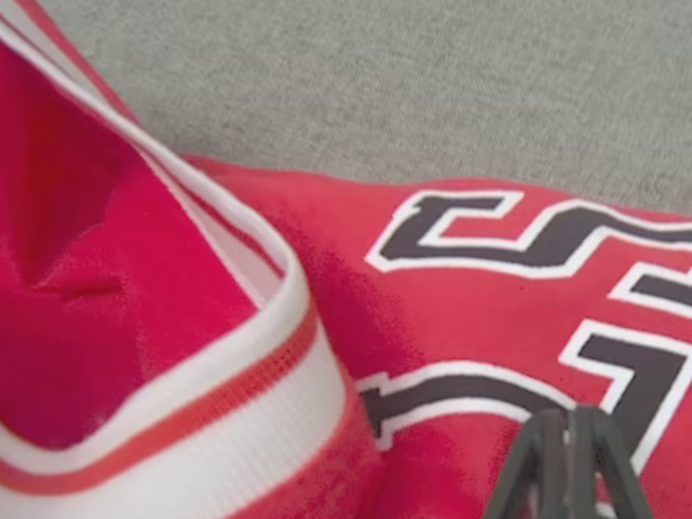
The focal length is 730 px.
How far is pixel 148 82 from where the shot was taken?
8.96 inches

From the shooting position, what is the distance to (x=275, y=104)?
0.203m

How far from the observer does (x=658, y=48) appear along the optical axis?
0.538ft

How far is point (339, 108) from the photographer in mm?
194

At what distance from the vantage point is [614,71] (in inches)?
6.53

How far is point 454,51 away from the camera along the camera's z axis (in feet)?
0.617

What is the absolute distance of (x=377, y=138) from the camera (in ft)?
0.604

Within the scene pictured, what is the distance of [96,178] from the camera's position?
157 mm

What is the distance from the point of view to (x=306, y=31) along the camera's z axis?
212mm
